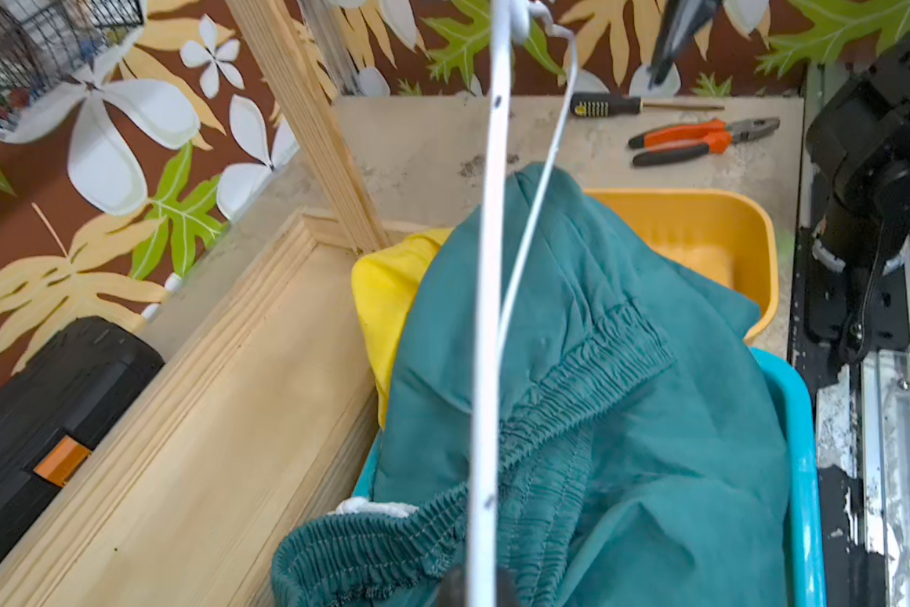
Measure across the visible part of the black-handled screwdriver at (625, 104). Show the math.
Physical size ≈ 18.6 cm
Edges: (571, 104), (719, 104)
Apparent size = 719 - 571 = 148 px
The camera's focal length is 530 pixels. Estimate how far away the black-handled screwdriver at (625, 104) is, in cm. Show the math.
Distance = focal length × physical size / apparent size = 530 × 18.6 / 148 = 66.6 cm
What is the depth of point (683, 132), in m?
0.625
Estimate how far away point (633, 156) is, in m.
0.641
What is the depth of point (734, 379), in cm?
31.2
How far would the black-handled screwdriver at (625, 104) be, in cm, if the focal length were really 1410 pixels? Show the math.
Distance = focal length × physical size / apparent size = 1410 × 18.6 / 148 = 177.2 cm
